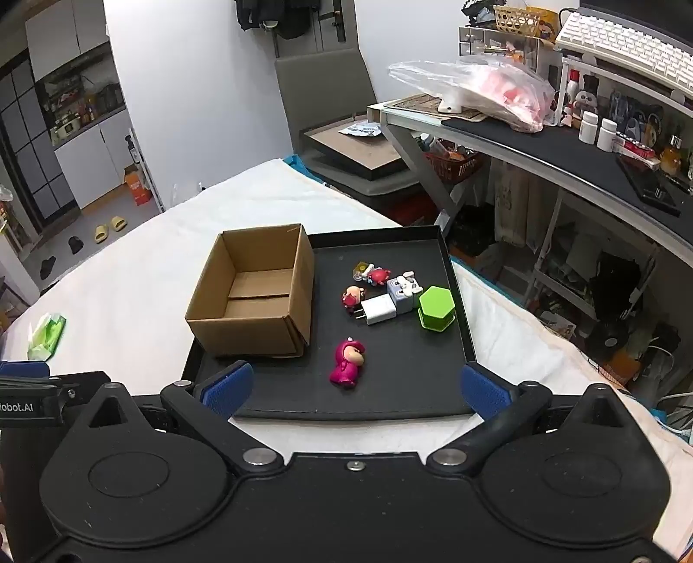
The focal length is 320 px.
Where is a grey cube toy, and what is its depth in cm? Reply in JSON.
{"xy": [405, 290], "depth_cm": 47.1}
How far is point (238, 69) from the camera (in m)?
1.416
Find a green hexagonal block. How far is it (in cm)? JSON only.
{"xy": [436, 309], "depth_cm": 42.9}
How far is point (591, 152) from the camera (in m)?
0.388
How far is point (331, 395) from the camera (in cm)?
40.6
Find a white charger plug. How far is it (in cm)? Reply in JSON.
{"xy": [379, 310], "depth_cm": 47.5}
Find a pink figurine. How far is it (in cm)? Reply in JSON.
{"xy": [348, 357], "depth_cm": 40.9}
